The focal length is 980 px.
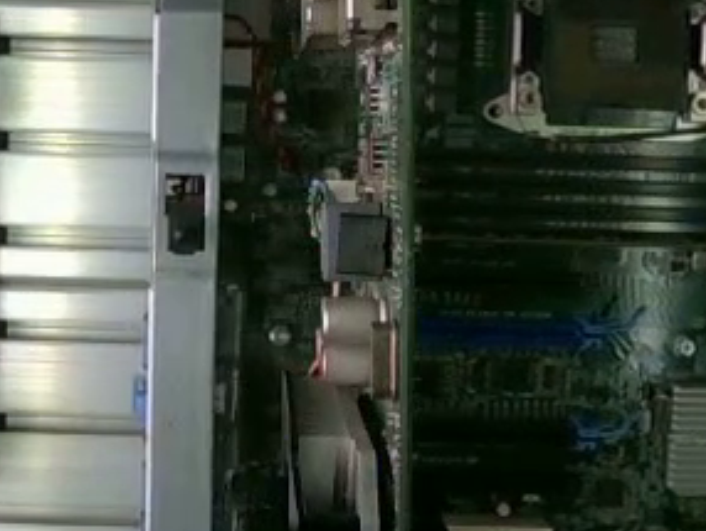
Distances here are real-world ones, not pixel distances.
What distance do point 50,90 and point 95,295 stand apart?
8.8 centimetres

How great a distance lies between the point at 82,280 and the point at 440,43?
177 mm

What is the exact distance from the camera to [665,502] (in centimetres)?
41.5

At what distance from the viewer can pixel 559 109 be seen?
39.3 centimetres

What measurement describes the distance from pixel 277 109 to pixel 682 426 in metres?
0.208

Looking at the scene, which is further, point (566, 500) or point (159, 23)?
point (566, 500)

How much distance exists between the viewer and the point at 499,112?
39.2 centimetres

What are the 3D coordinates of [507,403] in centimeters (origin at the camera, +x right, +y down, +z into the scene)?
(6.2, 5.6, 40.5)

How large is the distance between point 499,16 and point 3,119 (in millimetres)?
208

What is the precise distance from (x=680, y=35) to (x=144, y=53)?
217 mm

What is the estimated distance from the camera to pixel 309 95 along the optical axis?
1.264ft

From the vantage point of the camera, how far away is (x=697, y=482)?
1.342ft

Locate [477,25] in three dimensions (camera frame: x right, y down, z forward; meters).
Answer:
(0.049, -0.096, 0.388)

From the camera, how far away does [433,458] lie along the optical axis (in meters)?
0.405

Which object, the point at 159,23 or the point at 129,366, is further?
the point at 129,366

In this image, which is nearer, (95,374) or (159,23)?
(159,23)

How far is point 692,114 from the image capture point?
396 mm

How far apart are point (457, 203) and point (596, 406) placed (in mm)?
102

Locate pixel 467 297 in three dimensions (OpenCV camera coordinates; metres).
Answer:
(0.046, 0.013, 0.398)

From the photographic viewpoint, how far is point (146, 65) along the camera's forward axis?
39.7 cm

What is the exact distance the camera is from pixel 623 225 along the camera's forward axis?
40.0 centimetres
